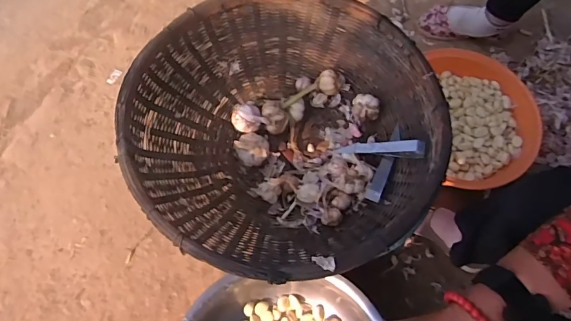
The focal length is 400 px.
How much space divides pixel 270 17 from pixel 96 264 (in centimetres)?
62.4

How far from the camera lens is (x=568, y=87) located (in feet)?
2.993

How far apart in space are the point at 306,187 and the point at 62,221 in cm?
66.6

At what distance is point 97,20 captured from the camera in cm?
127.8

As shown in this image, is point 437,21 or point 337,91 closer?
point 337,91

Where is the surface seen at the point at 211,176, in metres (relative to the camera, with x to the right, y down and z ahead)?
(-0.113, 0.025, 0.611)

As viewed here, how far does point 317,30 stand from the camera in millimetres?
669

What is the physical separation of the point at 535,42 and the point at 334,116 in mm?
632

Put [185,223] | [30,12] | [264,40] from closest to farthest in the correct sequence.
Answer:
[185,223] → [264,40] → [30,12]

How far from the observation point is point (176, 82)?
2.083 ft

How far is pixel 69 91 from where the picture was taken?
1136mm

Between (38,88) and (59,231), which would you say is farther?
(38,88)

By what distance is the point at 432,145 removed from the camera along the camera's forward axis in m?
0.563

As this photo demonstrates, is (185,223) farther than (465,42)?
No

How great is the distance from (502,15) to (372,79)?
42.9 cm

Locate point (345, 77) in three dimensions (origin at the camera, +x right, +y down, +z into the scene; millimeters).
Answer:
(98, -137, 661)

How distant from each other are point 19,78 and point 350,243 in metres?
1.145

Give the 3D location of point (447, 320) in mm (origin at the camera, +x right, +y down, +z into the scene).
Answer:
(137, 135, 341)

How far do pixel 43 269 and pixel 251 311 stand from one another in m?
0.484

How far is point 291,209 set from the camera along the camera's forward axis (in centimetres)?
58.9

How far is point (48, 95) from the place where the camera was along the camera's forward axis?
1.146 meters

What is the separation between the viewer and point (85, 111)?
1099 mm

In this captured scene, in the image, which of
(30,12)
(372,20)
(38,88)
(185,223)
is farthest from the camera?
(30,12)
